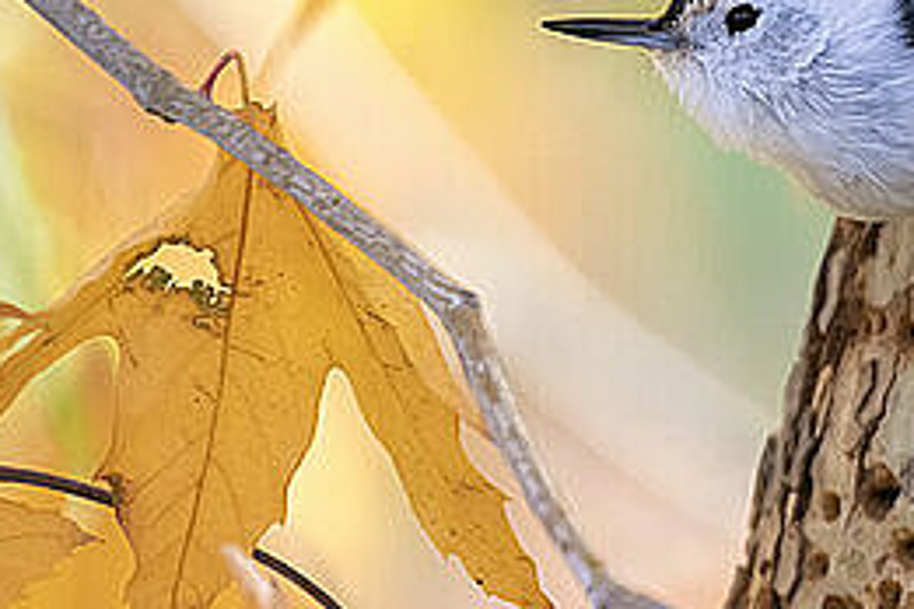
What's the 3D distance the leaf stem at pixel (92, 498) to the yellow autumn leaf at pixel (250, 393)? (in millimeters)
29 mm
